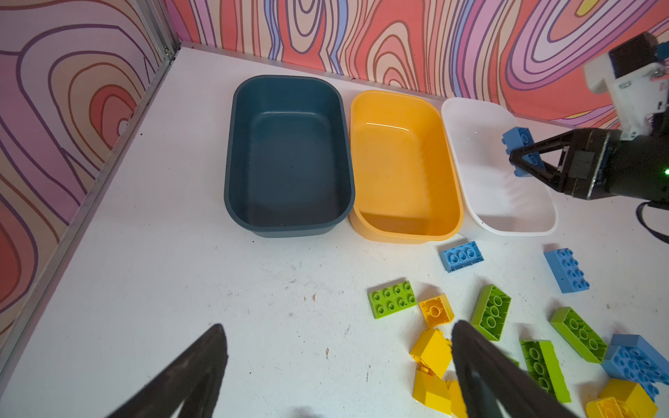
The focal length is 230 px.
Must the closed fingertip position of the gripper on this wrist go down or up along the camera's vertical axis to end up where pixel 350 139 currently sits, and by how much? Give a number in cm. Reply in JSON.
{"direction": "up", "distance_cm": 14.1}

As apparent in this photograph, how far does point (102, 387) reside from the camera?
249 millimetres

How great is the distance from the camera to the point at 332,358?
293 millimetres

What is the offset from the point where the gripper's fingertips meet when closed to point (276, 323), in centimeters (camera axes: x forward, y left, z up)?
(20.4, 7.6, -9.0)

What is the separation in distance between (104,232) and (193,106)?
0.740 ft

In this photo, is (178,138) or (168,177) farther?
(178,138)

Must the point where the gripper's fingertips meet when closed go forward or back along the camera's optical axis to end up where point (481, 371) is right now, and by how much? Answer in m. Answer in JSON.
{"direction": "back", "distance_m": 0.018}

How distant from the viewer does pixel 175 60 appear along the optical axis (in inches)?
17.34

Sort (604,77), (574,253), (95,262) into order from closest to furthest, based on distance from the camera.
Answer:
(604,77) → (95,262) → (574,253)

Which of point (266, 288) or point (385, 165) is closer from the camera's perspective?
point (266, 288)

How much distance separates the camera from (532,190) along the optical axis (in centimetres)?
39.8

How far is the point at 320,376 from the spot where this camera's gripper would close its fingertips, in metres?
0.239

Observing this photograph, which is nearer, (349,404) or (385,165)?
(349,404)

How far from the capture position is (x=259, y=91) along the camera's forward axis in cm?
38.2

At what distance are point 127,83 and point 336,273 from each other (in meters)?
0.481

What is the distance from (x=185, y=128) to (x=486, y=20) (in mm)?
562

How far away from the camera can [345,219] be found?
1.206ft

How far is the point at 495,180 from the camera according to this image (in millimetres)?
450

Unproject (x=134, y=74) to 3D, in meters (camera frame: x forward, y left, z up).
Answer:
(0.427, 0.370, 0.224)

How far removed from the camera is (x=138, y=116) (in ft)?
1.411

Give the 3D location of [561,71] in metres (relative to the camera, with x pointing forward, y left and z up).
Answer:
(0.491, -0.473, 0.262)

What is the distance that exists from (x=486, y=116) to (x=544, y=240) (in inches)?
9.34

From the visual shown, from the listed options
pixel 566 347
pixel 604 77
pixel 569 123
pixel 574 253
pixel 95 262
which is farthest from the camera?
pixel 569 123

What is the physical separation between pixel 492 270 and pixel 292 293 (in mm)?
319

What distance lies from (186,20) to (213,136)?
0.256m

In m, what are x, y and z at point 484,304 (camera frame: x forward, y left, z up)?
(0.331, -0.209, -0.133)

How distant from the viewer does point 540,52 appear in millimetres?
464
